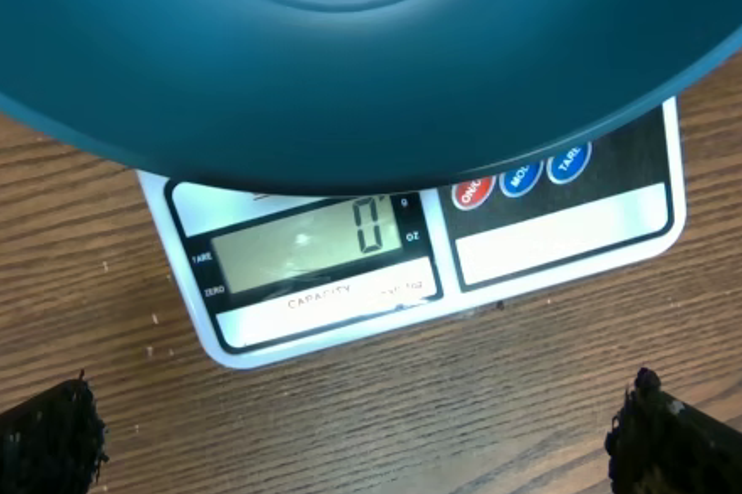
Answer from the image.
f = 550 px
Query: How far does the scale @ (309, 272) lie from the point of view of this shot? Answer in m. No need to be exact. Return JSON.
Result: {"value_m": 0.16}
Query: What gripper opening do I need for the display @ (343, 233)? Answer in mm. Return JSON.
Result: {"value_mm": 17}
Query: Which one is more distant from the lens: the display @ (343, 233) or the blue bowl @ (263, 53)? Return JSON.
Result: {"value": "display"}
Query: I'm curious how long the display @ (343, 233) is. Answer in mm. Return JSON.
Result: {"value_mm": 52}
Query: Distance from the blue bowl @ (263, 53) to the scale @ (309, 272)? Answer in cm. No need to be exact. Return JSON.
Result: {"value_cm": 6}
